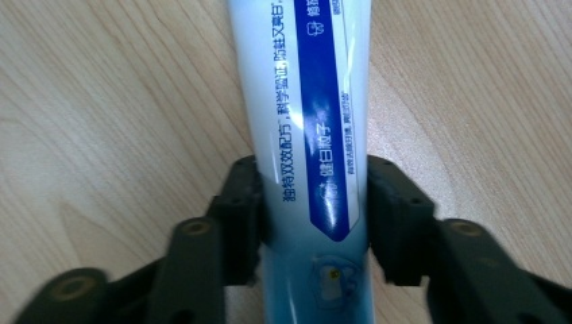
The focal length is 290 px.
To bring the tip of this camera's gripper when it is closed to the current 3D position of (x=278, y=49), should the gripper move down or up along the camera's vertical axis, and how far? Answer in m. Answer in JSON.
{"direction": "up", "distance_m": 0.037}

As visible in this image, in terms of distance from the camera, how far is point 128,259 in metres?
0.120

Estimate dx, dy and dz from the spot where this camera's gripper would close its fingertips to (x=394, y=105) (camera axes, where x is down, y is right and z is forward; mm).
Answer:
(-28, 34, 2)

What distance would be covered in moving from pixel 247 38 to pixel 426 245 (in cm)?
7.2

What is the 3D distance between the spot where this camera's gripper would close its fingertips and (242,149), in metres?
0.029

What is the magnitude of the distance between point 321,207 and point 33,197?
4.75 inches

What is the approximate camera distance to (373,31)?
0.372ft

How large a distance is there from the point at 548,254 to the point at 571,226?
0.046 feet

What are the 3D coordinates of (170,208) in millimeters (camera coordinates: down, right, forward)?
(19, -46, 118)

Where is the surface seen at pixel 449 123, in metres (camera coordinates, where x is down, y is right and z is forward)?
(-0.015, 0.064, 0.114)

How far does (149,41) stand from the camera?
0.379 ft

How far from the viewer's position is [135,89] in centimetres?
11.6

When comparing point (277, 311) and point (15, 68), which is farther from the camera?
point (15, 68)

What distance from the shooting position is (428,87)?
0.374 ft

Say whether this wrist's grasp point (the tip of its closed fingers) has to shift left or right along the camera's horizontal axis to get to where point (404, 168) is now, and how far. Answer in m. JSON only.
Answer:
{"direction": "right", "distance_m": 0.038}

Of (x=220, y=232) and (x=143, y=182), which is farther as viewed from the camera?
(x=143, y=182)

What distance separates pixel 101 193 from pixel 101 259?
27mm

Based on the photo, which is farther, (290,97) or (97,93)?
(97,93)

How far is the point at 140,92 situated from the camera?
11.6cm

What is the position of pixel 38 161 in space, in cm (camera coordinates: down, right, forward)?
(0.0, -10.1, 11.9)

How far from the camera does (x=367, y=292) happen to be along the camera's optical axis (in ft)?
0.265

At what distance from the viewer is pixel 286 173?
79mm

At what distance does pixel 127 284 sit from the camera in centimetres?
6.1

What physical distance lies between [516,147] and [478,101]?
2.4cm

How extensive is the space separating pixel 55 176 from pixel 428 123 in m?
0.151
